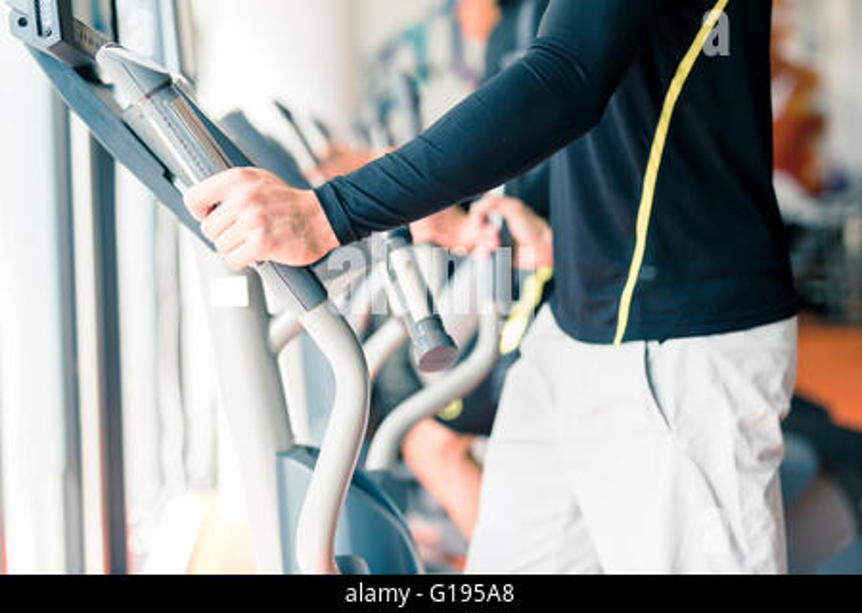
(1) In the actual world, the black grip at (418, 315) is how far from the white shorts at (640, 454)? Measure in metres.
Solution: About 0.33 m apart.
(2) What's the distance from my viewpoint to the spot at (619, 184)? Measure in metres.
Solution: Its depth is about 1.27 m.
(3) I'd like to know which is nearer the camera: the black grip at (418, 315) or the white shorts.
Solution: Looks like the black grip.
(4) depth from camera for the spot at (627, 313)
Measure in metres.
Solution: 1.28 m from the camera.
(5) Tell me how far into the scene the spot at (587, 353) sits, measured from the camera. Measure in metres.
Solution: The depth is 1.34 m.
